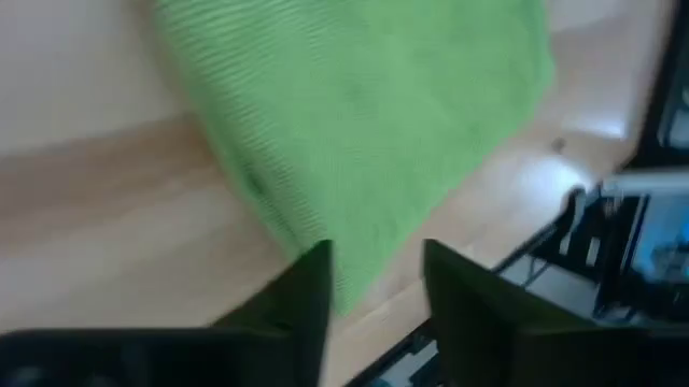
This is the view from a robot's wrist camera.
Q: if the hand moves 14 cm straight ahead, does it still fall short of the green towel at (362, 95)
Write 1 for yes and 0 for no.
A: 0
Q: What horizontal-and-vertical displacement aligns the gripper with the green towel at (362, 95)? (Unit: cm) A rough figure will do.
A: Left 0 cm, up 4 cm.
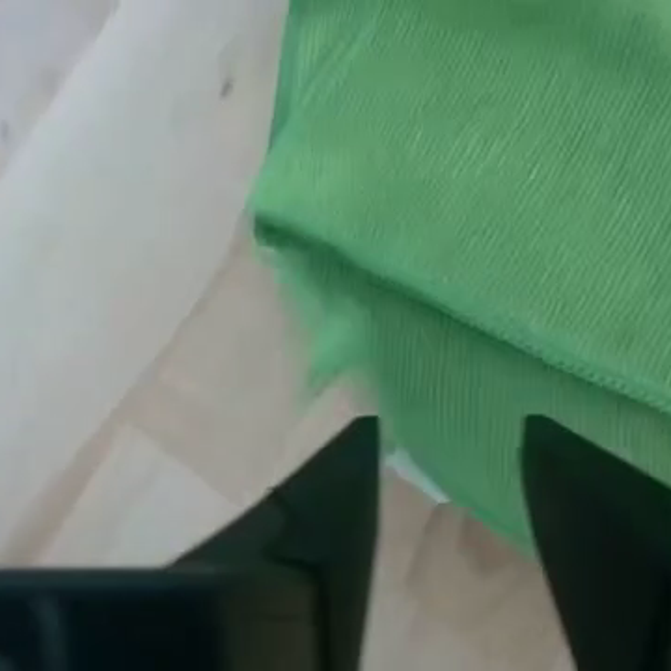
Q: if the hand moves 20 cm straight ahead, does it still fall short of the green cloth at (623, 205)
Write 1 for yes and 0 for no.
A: 0
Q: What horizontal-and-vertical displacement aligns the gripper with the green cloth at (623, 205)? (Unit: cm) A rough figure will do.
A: Right 5 cm, up 3 cm.
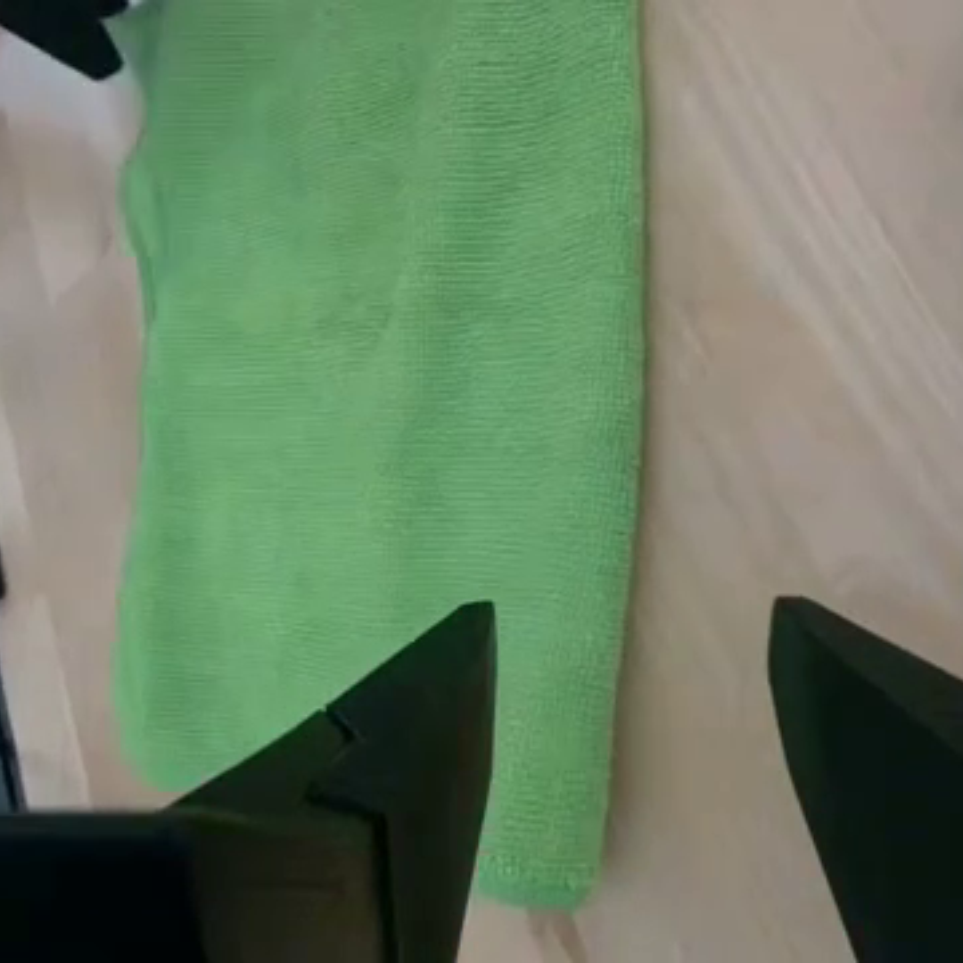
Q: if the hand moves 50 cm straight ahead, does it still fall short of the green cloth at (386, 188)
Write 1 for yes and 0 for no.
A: 0
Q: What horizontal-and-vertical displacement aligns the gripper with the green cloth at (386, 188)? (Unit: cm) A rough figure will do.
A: Left 6 cm, up 5 cm.
